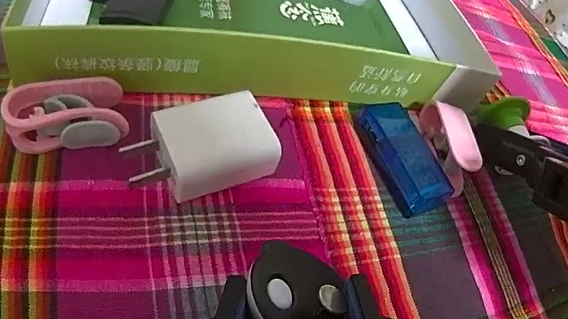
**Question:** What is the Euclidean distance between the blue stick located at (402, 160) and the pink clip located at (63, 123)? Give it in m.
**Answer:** 0.13 m

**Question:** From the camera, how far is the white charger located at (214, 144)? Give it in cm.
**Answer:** 14 cm

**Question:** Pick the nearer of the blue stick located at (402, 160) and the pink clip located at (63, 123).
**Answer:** the pink clip

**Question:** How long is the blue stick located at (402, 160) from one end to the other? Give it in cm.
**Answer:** 5 cm

